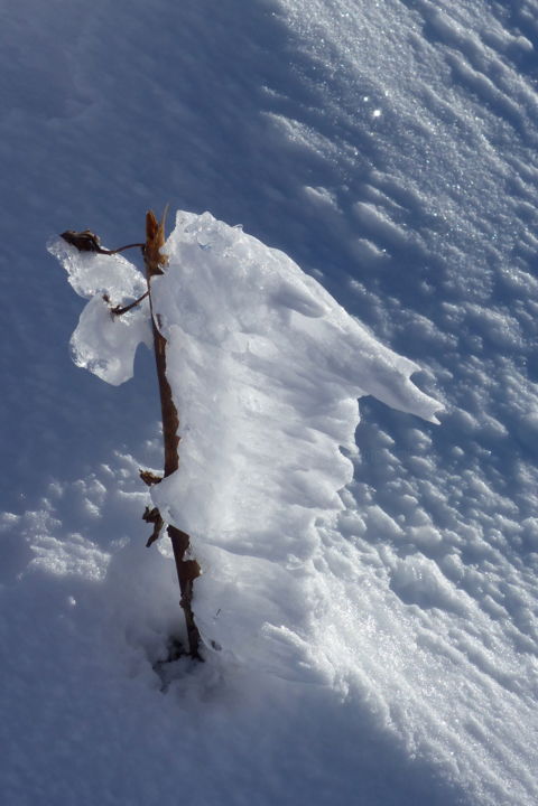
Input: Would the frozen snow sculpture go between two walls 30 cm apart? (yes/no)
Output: Yes.
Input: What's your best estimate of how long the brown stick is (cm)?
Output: Around 20.3 cm.
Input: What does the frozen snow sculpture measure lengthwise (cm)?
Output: Around 20.7 cm.
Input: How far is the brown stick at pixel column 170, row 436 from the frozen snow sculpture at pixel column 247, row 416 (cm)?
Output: Around 3.8 cm.
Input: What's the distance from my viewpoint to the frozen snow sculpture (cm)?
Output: Around 56.8 cm.
